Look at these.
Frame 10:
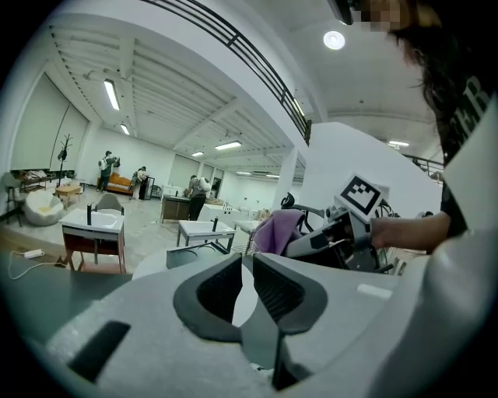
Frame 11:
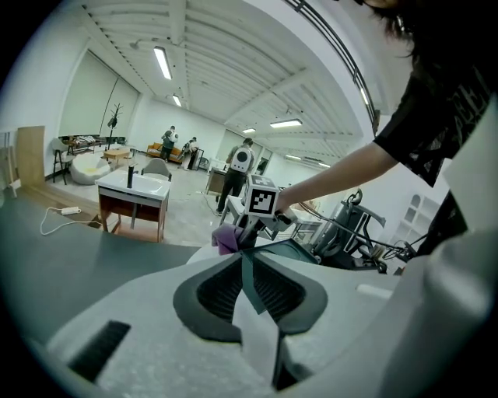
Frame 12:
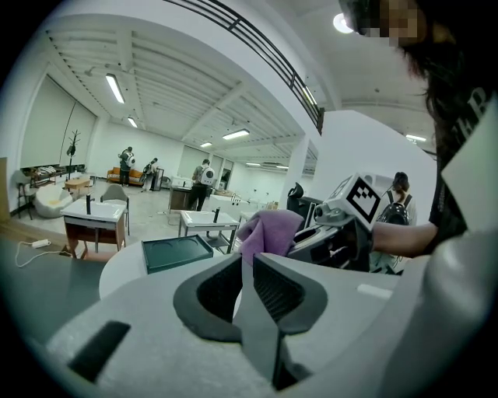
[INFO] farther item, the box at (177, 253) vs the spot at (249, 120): spot at (249, 120)
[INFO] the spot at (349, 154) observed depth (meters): 2.2
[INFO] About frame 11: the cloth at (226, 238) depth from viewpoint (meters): 0.3
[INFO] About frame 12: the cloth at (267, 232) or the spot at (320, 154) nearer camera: cloth at (267, 232)
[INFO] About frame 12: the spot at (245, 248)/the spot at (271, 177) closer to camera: spot at (245, 248)
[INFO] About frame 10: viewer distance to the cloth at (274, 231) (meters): 0.2
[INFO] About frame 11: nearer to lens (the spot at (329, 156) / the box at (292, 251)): box at (292, 251)
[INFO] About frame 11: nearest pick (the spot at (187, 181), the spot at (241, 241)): spot at (241, 241)
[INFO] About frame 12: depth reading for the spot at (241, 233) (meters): 0.2
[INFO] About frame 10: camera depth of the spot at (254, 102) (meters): 1.5
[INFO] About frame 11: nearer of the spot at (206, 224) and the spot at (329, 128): spot at (206, 224)
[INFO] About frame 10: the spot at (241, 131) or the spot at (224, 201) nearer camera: spot at (241, 131)
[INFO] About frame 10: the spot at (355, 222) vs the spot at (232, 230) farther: spot at (232, 230)
